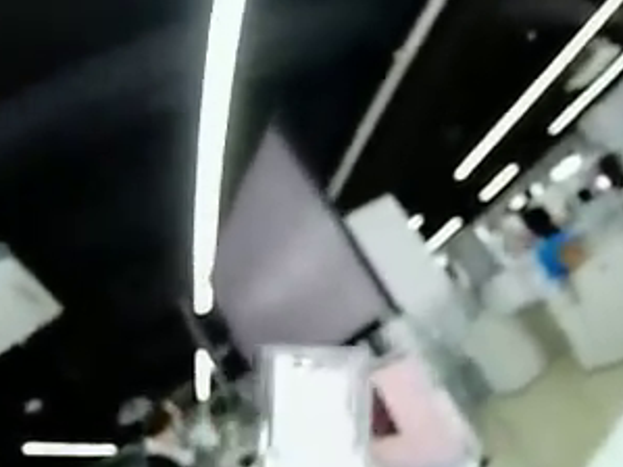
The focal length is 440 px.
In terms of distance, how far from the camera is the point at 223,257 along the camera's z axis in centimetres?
102.4

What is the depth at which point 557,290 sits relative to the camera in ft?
8.455

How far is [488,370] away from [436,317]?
0.908 m

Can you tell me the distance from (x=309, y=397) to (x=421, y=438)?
73.8cm

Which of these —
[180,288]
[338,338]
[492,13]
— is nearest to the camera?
[338,338]

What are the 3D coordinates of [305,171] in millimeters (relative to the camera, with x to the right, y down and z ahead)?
(-9, -93, 662)

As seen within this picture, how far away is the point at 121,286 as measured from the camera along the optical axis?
348.8cm

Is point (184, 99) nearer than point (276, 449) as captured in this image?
No

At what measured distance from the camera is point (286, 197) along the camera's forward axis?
2.366 feet

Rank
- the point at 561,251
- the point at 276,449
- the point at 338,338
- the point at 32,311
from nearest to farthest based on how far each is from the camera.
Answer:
1. the point at 276,449
2. the point at 338,338
3. the point at 32,311
4. the point at 561,251

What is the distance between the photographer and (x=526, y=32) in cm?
361.4

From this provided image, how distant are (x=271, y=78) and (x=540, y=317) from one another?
9.042ft

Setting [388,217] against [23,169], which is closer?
[23,169]

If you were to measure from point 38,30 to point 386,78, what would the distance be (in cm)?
250.9

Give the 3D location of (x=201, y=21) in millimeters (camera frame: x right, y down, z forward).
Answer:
(-566, -1125, 2083)

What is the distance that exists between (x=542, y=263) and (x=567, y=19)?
9.321ft

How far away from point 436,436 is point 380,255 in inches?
162.98

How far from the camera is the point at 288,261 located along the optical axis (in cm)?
77.2

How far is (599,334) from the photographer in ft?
7.809

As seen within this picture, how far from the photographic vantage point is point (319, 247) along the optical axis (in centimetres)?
68.0

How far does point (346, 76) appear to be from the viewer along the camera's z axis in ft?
10.691

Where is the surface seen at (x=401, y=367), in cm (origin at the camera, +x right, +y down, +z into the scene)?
(15.8, 23.3, 73.8)
